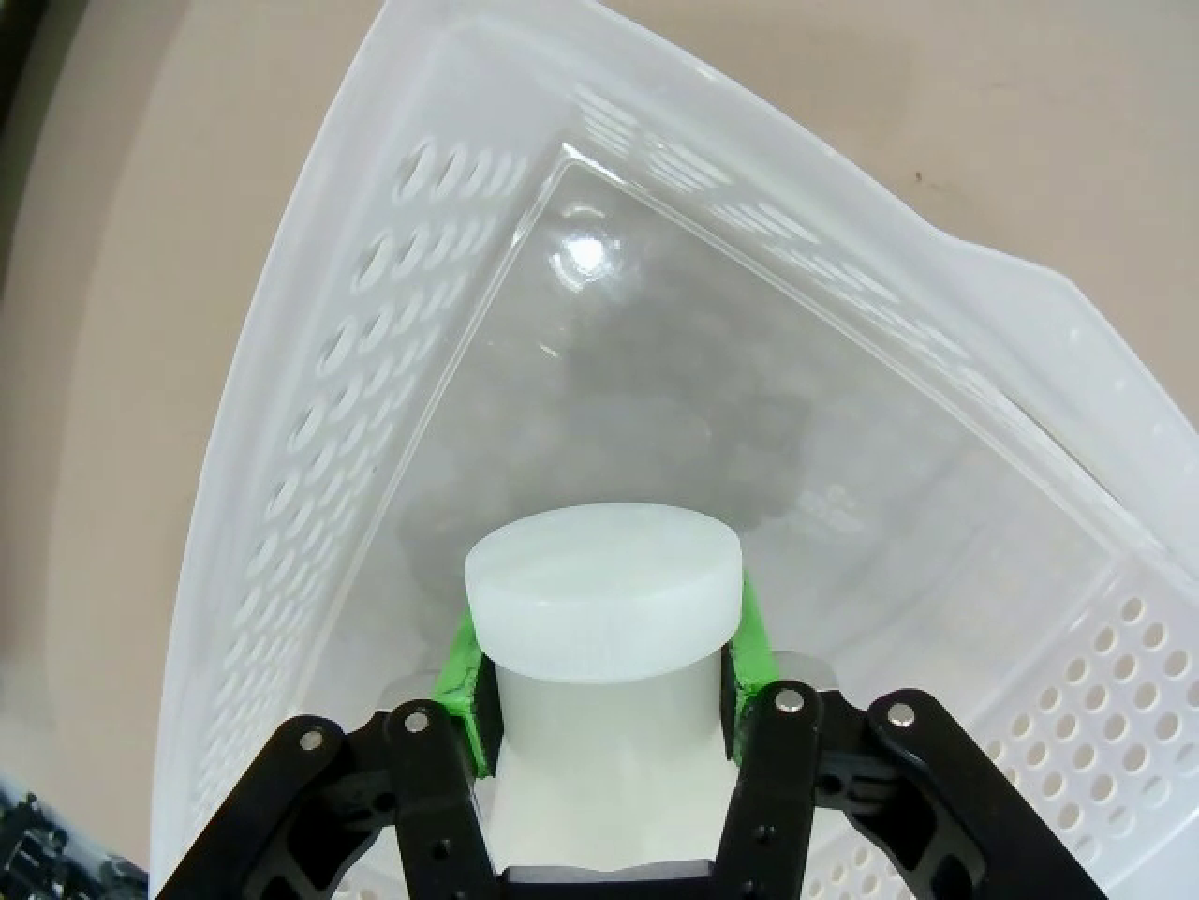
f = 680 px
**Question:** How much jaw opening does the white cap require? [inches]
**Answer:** 2.0 inches.

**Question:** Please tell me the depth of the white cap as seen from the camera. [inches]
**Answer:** 4.5 inches.

